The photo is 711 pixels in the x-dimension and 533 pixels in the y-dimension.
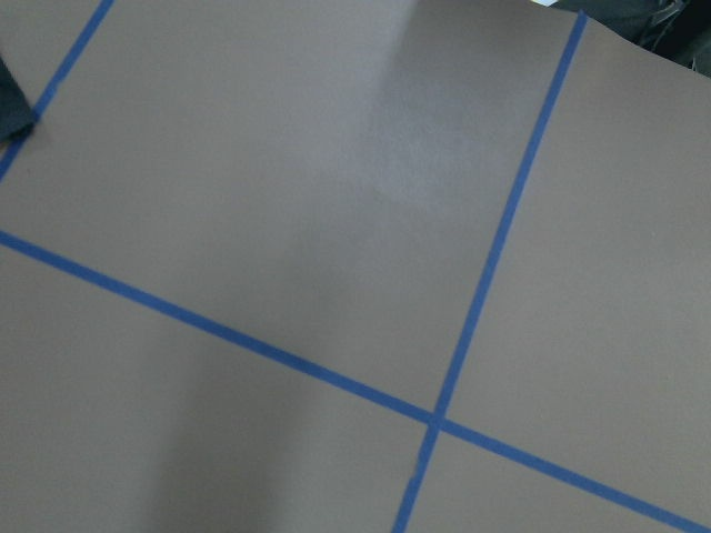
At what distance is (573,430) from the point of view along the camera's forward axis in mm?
413

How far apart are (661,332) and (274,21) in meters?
0.433

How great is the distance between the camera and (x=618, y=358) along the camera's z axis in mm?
428

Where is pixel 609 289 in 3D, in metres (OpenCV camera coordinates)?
(0.216, 0.021, 0.440)

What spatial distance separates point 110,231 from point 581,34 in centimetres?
46.1

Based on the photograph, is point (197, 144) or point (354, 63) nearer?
point (197, 144)

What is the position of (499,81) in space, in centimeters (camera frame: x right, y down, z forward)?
(13.0, -16.8, 47.0)

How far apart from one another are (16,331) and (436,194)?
0.349 m

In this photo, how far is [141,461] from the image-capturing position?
14.87 inches

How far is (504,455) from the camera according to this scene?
0.404m

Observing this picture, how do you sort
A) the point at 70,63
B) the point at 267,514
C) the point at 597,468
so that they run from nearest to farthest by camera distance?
the point at 267,514 → the point at 597,468 → the point at 70,63

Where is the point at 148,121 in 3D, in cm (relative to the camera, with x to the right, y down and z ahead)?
(-17.5, -12.0, 43.1)

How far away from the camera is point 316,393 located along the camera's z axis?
40.0 cm

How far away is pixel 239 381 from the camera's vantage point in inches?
15.59

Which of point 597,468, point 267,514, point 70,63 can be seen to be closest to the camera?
point 267,514

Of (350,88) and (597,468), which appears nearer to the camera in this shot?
(597,468)

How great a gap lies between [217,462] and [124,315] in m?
0.132

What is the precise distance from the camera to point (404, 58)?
46.6 centimetres

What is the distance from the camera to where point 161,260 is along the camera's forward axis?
409 mm

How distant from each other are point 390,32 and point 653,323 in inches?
13.61

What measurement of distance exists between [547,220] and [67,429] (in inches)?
16.41

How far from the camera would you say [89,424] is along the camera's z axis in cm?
37.9
